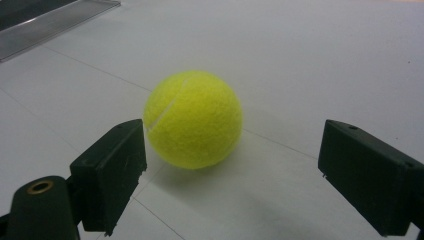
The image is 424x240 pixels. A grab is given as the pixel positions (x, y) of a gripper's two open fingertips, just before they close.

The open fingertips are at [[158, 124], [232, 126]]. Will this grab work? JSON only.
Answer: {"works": false, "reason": "too_narrow"}

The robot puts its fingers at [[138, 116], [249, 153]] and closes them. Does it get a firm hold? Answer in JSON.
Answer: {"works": true}

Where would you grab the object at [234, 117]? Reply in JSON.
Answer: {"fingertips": [[135, 124], [259, 127]]}

